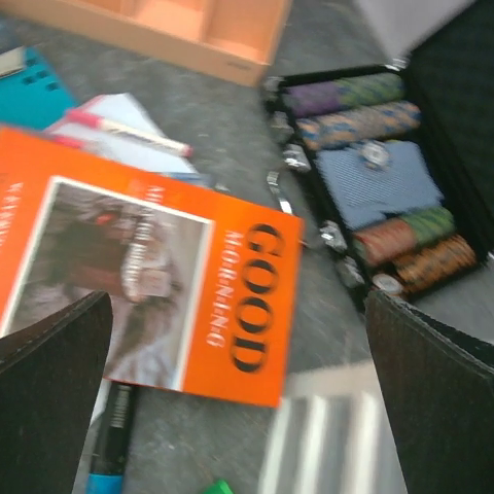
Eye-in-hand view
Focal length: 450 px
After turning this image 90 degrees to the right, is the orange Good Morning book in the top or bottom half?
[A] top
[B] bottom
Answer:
[A] top
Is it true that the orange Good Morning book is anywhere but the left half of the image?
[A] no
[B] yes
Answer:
[A] no
